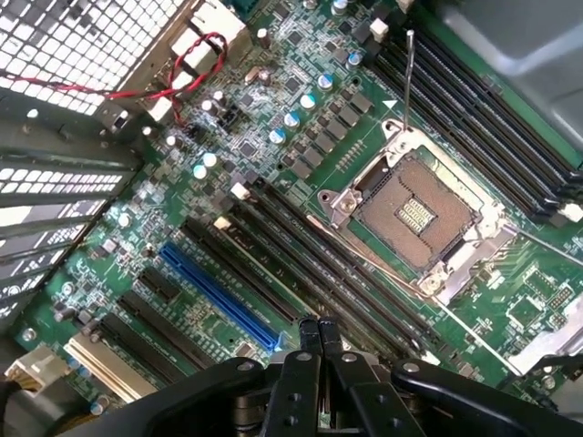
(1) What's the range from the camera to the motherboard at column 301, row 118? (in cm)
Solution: 21 centimeters.
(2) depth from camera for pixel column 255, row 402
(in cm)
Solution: 10 centimeters.
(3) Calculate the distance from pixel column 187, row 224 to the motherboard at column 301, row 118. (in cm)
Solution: 9 centimeters.
